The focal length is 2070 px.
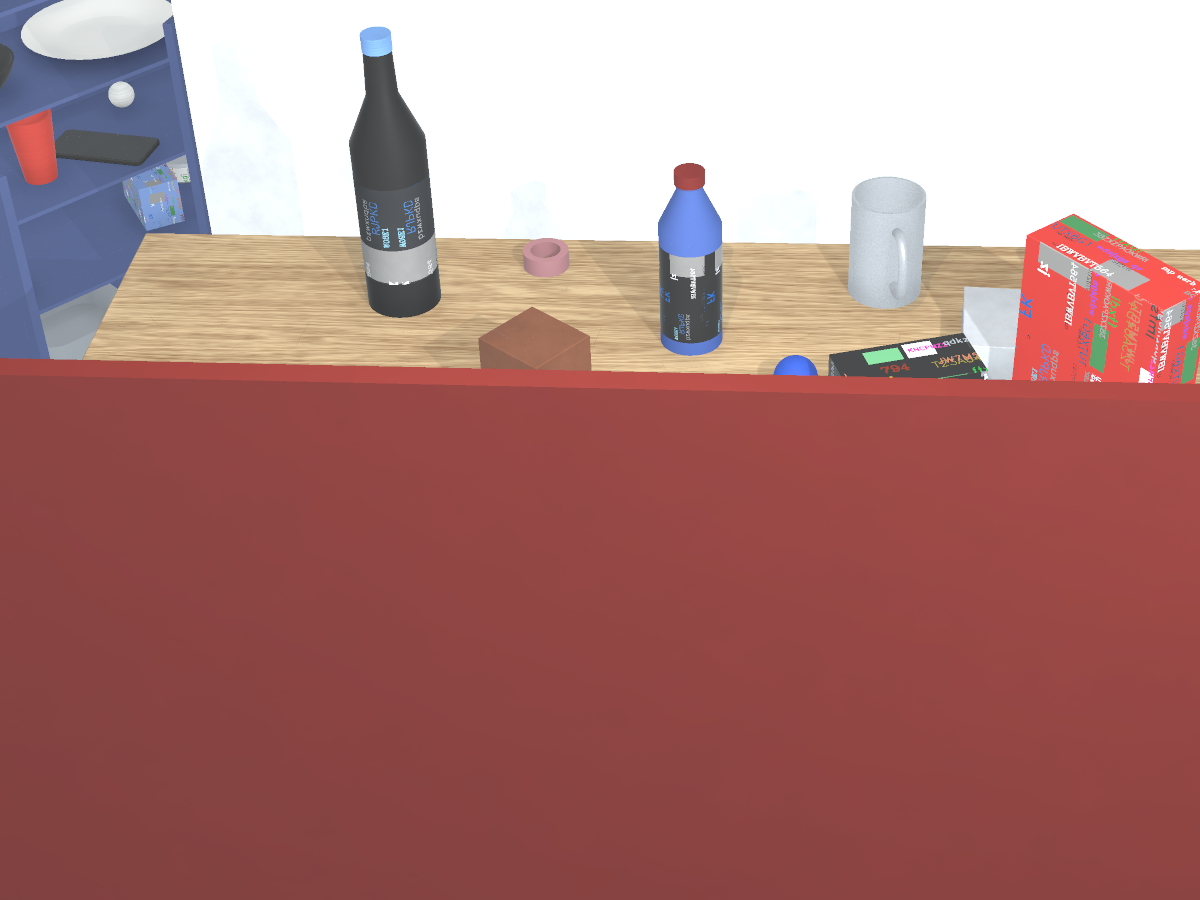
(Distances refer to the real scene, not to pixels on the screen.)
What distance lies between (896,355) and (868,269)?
0.676 feet

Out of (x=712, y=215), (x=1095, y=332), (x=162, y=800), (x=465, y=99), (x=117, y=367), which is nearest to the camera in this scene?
(x=117, y=367)

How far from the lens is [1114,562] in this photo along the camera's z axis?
1432mm

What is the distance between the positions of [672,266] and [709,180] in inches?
19.49

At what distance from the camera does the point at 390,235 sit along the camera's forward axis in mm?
2068

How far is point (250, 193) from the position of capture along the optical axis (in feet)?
8.32

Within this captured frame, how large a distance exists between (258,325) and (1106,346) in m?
0.86

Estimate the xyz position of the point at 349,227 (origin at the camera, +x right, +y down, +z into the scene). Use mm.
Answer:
(-310, -275, 2553)

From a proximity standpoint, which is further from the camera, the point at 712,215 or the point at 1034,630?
the point at 712,215

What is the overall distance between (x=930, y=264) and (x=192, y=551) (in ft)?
3.17

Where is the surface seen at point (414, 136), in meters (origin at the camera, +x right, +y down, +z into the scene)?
(-0.182, -0.308, 2.026)

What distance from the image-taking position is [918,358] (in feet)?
6.23

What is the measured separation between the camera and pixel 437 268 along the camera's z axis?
213.1 cm

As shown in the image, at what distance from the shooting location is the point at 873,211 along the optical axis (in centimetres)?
204.5

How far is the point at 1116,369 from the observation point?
180.2 centimetres

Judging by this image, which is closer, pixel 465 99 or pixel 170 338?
pixel 170 338

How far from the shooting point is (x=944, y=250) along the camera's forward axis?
2.19 meters
